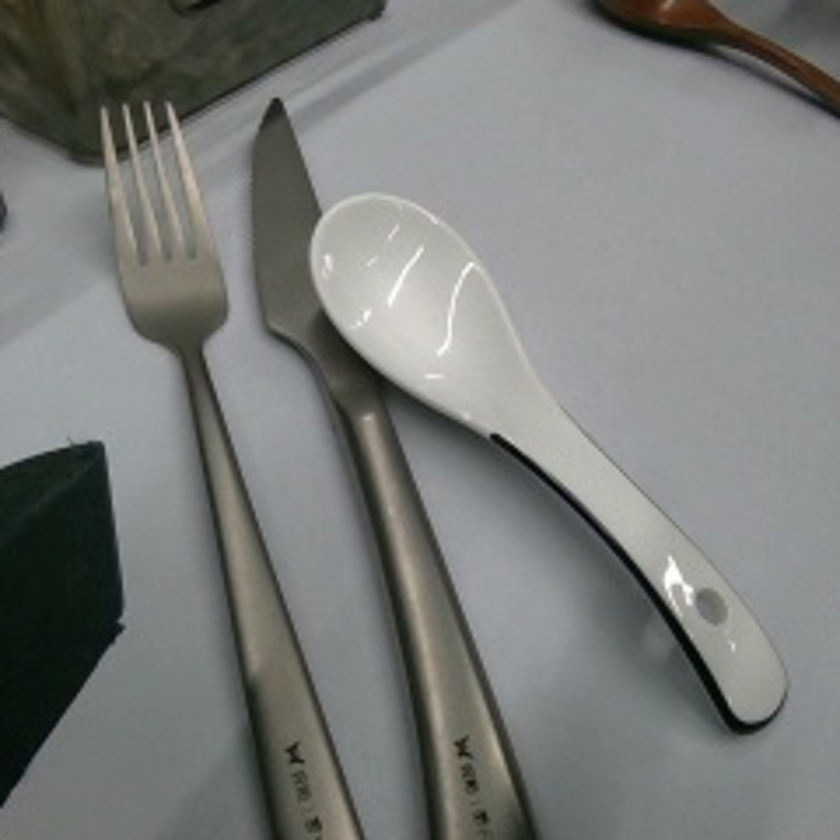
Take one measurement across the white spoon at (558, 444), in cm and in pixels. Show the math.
Physical span ≈ 13.1 cm
Opposite edges: (328, 214), (783, 669)
Apparent span = √((783 - 328)² + (669 - 214)²) = 643 px
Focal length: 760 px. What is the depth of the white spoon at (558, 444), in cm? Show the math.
Distance from the camera = focal length · physical span / apparent span = 760 · 13.1 / 643 = 15.5 cm
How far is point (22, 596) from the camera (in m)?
0.066
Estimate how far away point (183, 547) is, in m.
0.143
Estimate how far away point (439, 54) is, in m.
0.279
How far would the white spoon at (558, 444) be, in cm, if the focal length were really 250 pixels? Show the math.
Distance from the camera = focal length · physical span / apparent span = 250 · 13.1 / 643 = 5.1 cm
